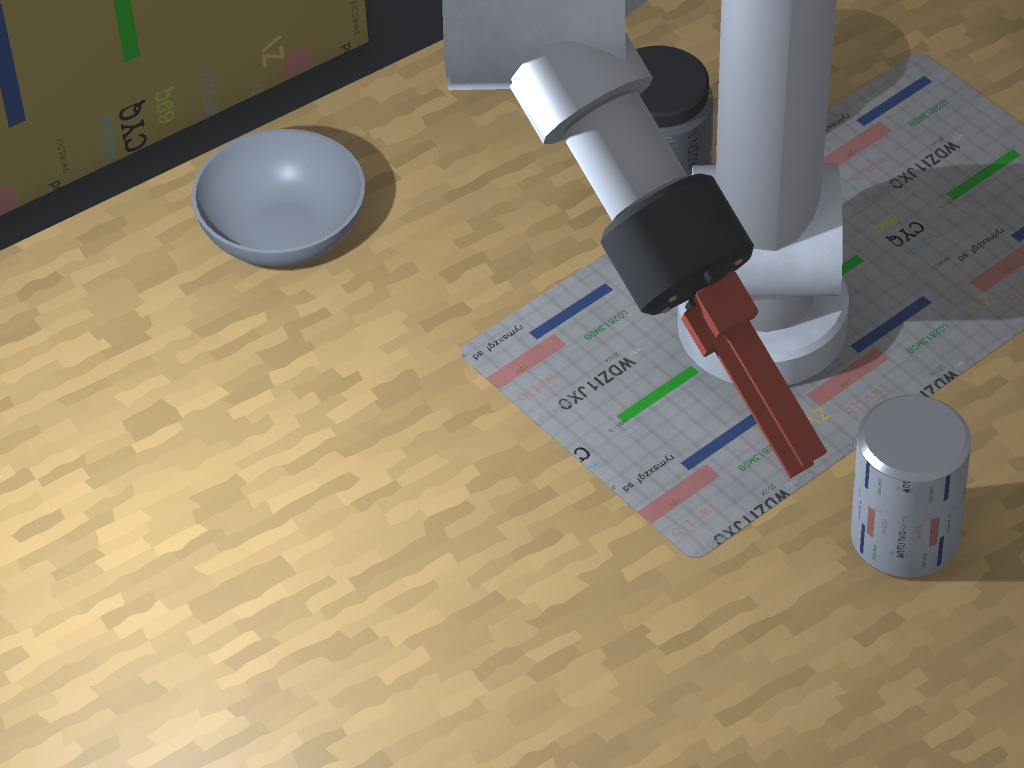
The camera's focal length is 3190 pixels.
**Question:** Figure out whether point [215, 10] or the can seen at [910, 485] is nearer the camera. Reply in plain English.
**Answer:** Closer: the can seen at [910, 485]

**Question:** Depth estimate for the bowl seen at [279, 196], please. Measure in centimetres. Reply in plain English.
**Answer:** The camera is 240 cm from the bowl seen at [279, 196].

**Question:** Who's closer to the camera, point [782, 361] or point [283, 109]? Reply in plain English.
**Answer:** Point [782, 361], I think.

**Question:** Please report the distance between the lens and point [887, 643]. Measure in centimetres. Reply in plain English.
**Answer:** Roughly 211 cm.

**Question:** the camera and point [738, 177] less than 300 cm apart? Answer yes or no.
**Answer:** yes

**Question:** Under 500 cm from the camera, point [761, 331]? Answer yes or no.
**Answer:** yes

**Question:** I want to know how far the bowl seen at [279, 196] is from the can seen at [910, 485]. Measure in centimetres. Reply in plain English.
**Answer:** ~58 cm

